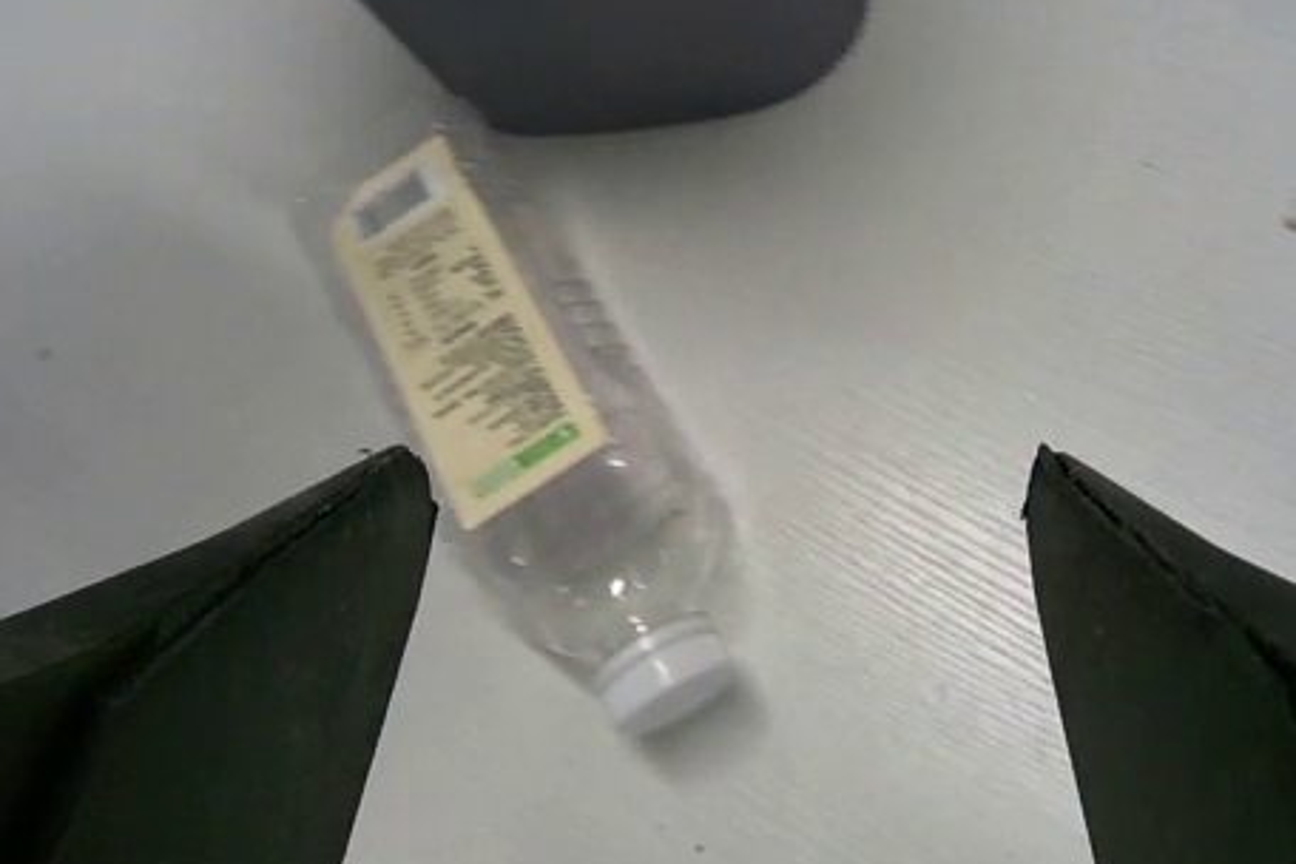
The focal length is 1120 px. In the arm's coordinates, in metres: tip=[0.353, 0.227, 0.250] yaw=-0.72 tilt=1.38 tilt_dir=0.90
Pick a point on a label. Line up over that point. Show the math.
Label: at (493, 393)
Going straight down, the gripper lands at: (924, 744)
Error right in the image ~ -0.118 m
Error up in the image ~ 0.093 m
Image right, in the arm's axes = (cos(yaw), sin(yaw)) = (cos(-0.72), sin(-0.72)) = (0.752, -0.659)
Image up, in the arm's axes = (-sin(yaw), cos(yaw)) = (0.659, 0.752)
Move = error right * image right + error up * image up = -0.118 * (0.752, -0.659) + 0.093 * (0.659, 0.752) = (-0.027, 0.148) m
Goal = tip + move = (0.353, 0.227) + (-0.027, 0.148) = (0.326, 0.375) m
Length of the move = sqrt((-0.027)**2 + 0.148**2) = 0.150 m
Lined up before moving (within 0.02 m)? 0.150 >= 0.02, so no
